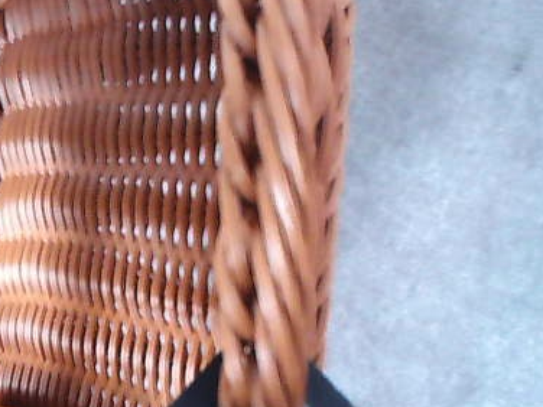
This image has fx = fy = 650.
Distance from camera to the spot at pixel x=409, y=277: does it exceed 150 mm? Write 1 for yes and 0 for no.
1
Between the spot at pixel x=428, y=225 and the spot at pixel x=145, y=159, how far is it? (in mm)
116
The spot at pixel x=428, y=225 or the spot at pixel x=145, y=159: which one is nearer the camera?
spot at pixel x=145, y=159
